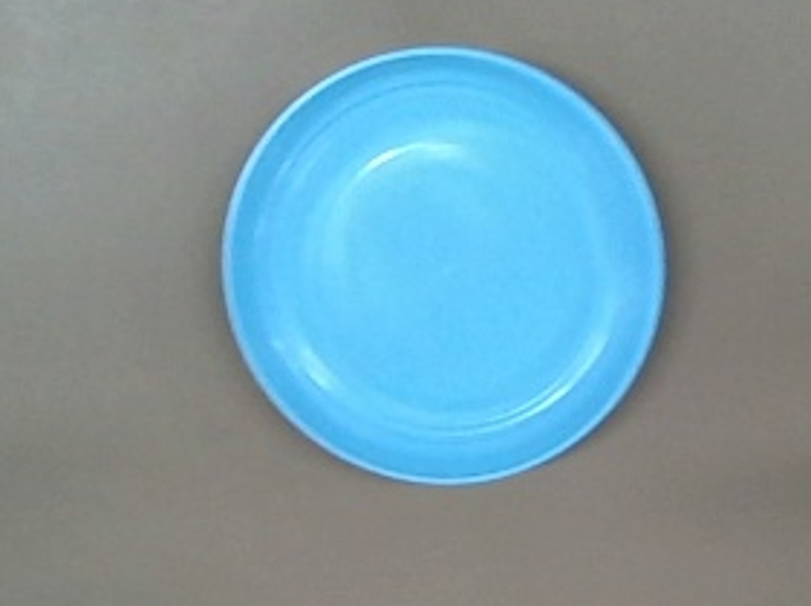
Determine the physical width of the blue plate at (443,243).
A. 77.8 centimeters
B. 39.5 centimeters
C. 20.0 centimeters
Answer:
C
